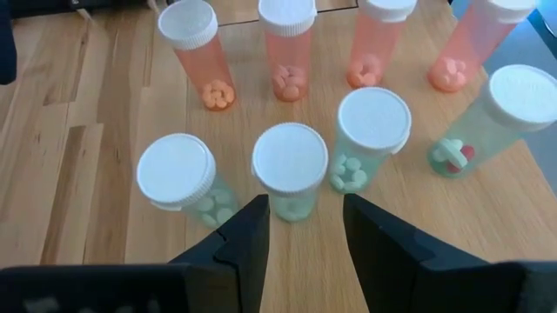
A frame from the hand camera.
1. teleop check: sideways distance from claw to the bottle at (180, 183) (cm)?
left by 4.5 cm
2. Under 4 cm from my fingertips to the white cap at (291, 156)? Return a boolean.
true
